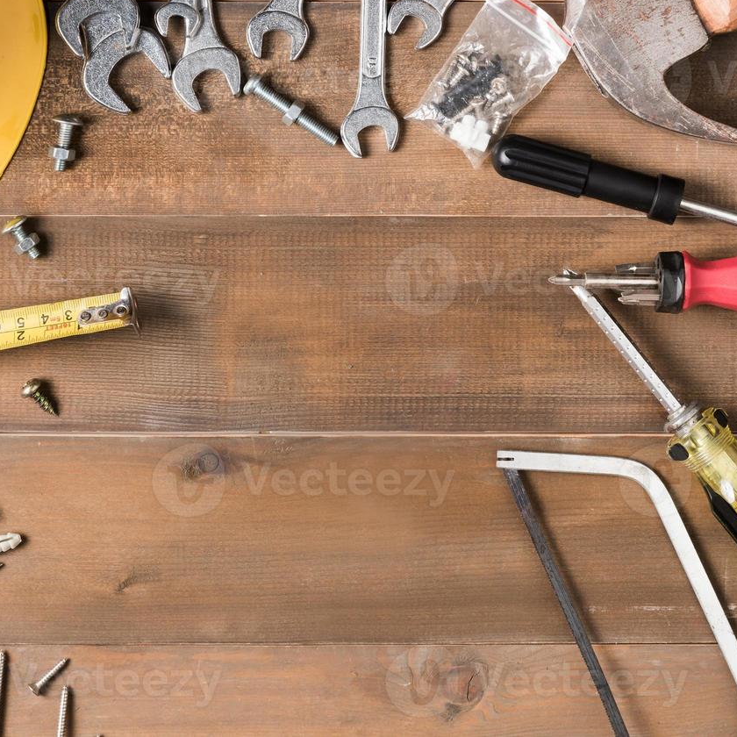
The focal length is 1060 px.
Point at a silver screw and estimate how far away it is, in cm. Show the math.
Location: (290, 110)
Opposite edges: (246, 80), (337, 143)
Size in the image = sqrt((337 - 246)**2 + (143 - 80)**2) = 111 px
Real size ~ 4.3 cm
Distance from the camera = focal length * real size / size in the image = 1060 * 4.3 / 111 = 41.1 cm
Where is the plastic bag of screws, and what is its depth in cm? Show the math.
Location: (494, 72)
Opposite edges: (447, 138), (539, 8)
Size in the image = sqrt((539 - 447)**2 + (138 - 8)**2) = 159 px
Real size ~ 6.3 cm
Distance from the camera = focal length * real size / size in the image = 1060 * 6.3 / 159 = 42.0 cm
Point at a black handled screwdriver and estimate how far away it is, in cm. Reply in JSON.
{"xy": [615, 184], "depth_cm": 40.5}
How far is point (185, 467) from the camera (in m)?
0.423
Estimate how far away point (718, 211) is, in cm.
41.0
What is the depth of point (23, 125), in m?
0.420
